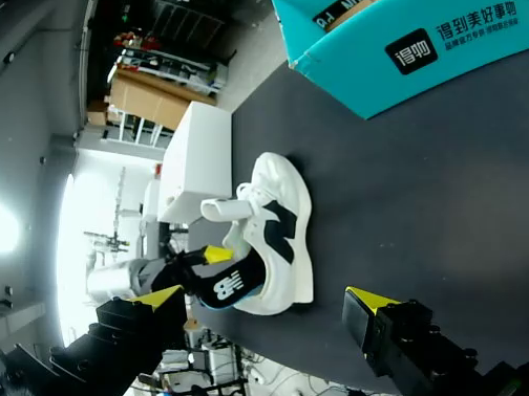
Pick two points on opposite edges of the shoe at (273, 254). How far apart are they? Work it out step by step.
True span ≈ 20.7 cm
Edge pixels: (249, 184), (290, 303)
Span in the image = √((290 − 249)² + (303 − 184)²) = 126 px
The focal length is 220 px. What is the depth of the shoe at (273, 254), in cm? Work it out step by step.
Distance from the camera = focal length × true span ÷ span in the image = 220 × 20.7 ÷ 126 = 36.1 cm
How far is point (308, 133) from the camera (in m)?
0.397
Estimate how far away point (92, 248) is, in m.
1.297
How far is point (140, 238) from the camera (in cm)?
263.2
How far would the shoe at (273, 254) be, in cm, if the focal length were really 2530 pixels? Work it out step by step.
Distance from the camera = focal length × true span ÷ span in the image = 2530 × 20.7 ÷ 126 = 415.6 cm
